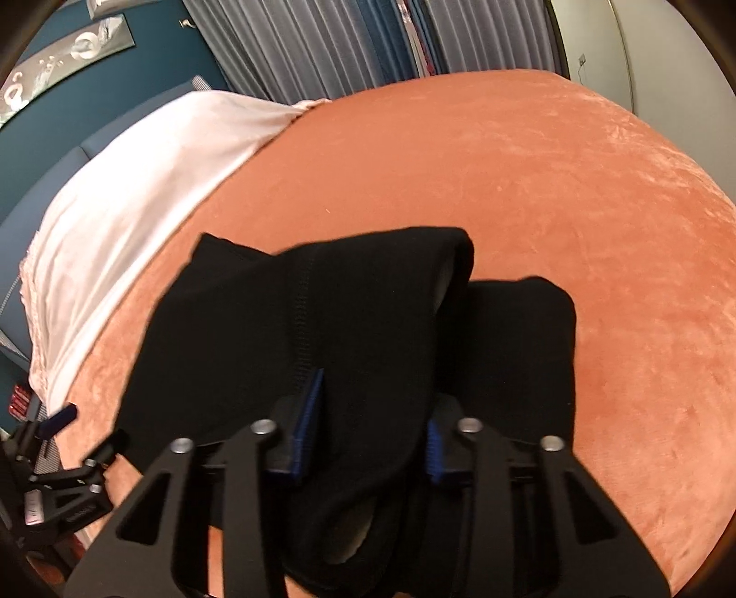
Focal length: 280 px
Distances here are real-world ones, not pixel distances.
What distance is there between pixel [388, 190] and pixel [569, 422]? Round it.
roughly 12 in
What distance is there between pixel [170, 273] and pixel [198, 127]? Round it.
roughly 24 in
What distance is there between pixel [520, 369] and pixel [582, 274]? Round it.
roughly 4 in
